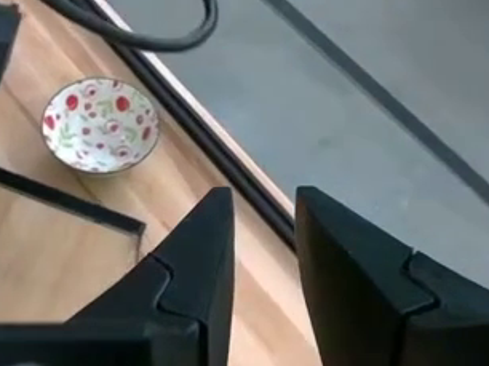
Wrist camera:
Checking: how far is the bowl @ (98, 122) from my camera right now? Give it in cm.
59.8 cm
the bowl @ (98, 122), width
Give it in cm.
12.2 cm
